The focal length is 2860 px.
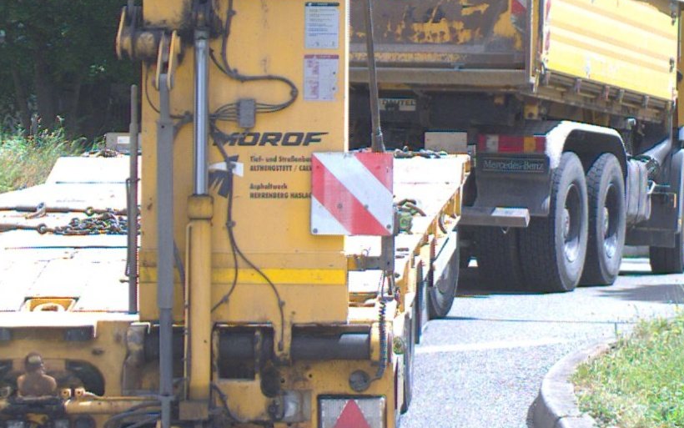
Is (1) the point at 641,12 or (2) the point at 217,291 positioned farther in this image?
(1) the point at 641,12

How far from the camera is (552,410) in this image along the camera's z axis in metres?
13.5

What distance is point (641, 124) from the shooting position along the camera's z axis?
23.6 meters

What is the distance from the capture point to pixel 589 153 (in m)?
23.5

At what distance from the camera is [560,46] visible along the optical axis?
20.5 meters

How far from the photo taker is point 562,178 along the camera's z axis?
69.0 ft

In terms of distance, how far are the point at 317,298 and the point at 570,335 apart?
7821 millimetres

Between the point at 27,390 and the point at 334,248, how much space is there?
1.21m

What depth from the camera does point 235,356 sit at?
981cm

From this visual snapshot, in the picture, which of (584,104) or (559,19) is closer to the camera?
(559,19)

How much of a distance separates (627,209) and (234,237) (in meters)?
13.6

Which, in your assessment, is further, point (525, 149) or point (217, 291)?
point (525, 149)

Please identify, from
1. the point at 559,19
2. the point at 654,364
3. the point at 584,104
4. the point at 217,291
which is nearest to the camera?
the point at 217,291

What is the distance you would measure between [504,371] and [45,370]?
5438 millimetres

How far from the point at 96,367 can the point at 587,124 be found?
48.5ft

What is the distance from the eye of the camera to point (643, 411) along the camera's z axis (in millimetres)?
12323

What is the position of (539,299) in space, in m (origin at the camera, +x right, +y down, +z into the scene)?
(1.42, 0.61, 20.72)

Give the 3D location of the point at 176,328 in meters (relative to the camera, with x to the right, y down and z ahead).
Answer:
(-0.57, 0.39, 9.77)

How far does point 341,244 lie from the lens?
971 cm

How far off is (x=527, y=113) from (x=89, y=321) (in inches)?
444

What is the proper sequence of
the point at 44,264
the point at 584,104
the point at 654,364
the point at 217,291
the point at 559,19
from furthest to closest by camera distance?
1. the point at 584,104
2. the point at 559,19
3. the point at 654,364
4. the point at 44,264
5. the point at 217,291

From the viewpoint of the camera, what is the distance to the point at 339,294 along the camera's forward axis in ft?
32.1

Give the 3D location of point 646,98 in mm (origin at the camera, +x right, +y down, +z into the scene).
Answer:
(2455, -928, 23153)
